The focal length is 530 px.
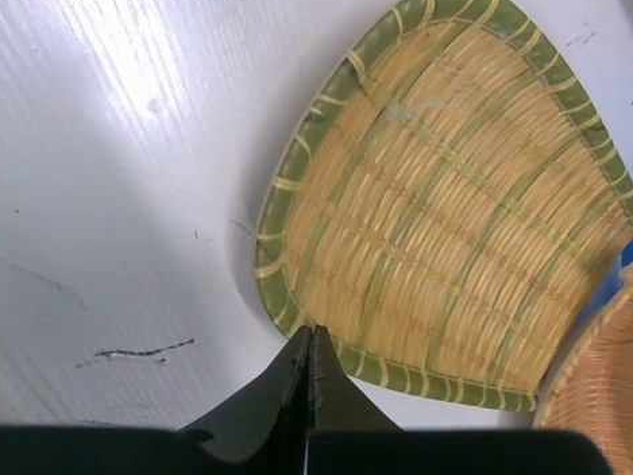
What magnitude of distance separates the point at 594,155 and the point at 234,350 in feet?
0.675

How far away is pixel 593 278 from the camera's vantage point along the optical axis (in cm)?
28.7

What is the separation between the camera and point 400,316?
0.258 meters

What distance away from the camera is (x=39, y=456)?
33 mm

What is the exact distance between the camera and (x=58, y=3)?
0.186 meters

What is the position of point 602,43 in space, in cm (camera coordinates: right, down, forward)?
(15.2, -10.3, 28.3)

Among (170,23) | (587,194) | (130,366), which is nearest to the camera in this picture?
(170,23)

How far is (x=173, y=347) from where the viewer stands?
0.233 metres

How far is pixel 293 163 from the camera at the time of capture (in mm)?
206

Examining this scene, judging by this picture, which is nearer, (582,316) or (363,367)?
(363,367)

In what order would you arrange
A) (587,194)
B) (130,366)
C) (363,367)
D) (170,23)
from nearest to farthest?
(170,23) → (130,366) → (363,367) → (587,194)

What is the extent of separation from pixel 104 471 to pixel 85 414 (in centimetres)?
22.1

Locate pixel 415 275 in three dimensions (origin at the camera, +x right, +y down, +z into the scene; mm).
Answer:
(48, 19, 256)

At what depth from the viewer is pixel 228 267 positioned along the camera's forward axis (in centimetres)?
23.3

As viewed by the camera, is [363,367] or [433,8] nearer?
[433,8]

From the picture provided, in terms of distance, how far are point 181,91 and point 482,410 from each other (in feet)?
0.834

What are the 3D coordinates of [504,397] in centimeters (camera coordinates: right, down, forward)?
(10.4, 8.8, 28.3)

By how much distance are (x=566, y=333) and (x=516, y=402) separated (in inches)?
1.89

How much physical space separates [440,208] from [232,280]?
0.101 m

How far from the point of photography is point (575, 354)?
11.40 inches

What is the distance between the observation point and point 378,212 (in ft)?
0.794

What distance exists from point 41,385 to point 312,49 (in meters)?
0.177

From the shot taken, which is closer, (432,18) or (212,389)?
(432,18)
